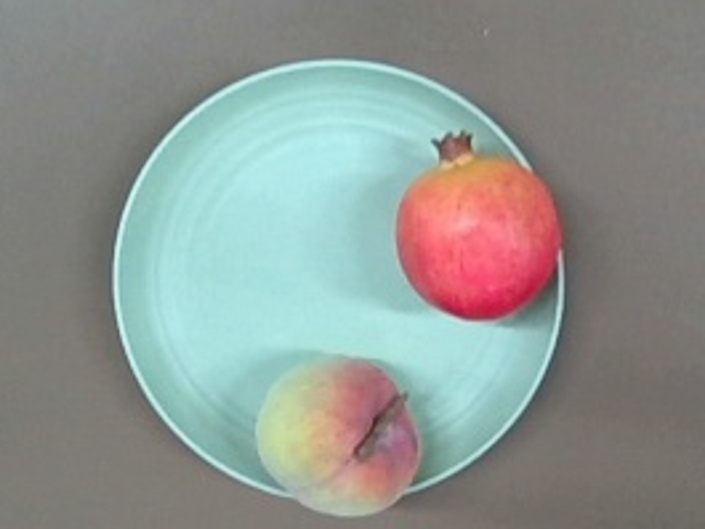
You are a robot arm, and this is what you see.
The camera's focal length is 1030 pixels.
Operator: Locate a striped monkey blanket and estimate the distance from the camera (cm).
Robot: I can't spot any striped monkey blanket.
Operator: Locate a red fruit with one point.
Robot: (480, 235)
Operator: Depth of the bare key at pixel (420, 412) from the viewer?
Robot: I can't find the bare key in this picture.
